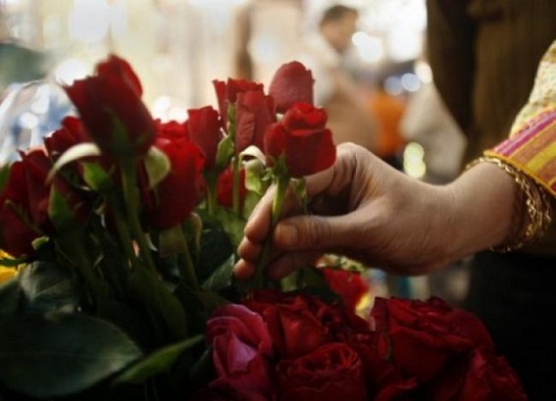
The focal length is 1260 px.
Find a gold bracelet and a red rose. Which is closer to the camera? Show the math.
Gold bracelet: at (530, 203), depth ≈ 85.2 cm
Red rose: at (428, 334), depth ≈ 67.4 cm
Compare the depths: 67.4 < 85.2
Answer: red rose
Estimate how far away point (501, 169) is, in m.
0.856
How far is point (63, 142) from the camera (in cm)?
64.4
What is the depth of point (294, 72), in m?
0.740
